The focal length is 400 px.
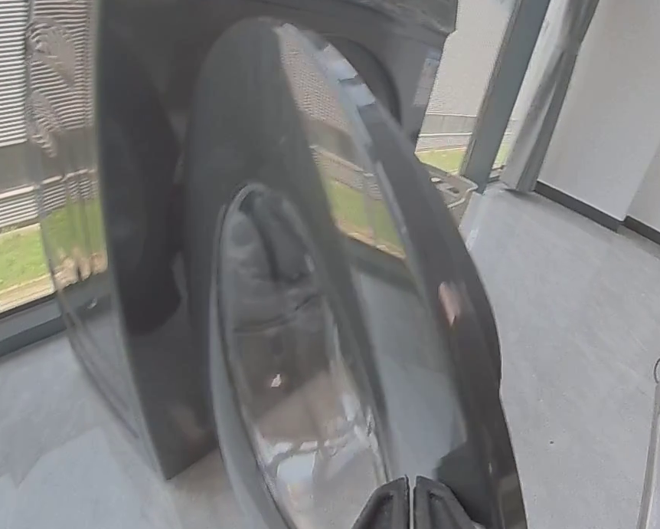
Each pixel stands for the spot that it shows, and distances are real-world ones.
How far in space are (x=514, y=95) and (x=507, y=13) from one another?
0.457 meters

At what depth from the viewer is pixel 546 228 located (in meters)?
2.031

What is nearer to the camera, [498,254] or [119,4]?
[119,4]

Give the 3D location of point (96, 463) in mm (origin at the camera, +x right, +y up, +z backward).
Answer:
(-437, -352, -643)

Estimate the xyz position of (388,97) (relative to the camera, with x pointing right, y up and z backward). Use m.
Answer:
(0.087, 0.267, -0.608)

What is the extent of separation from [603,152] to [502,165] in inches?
28.37

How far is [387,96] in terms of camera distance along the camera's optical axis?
0.607 meters

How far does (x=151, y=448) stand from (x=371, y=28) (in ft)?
2.248

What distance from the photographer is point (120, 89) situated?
0.320 m

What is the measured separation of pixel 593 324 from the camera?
1.258 metres

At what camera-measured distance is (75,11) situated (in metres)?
0.294

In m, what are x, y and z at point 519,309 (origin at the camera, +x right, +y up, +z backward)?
(0.650, -0.156, -1.275)

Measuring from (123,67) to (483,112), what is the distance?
2155 mm

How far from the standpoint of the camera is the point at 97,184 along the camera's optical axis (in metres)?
0.350

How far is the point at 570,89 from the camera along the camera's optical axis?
216.1 centimetres

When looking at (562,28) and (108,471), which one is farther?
(562,28)

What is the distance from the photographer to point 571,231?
207.8cm

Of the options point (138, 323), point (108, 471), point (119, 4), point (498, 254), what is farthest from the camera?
point (498, 254)

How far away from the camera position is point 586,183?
2.349 metres

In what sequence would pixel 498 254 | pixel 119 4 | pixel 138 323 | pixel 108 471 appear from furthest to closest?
1. pixel 498 254
2. pixel 108 471
3. pixel 138 323
4. pixel 119 4

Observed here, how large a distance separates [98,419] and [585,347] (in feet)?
4.485

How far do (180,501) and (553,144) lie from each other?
109.56 inches

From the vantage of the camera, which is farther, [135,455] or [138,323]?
[135,455]
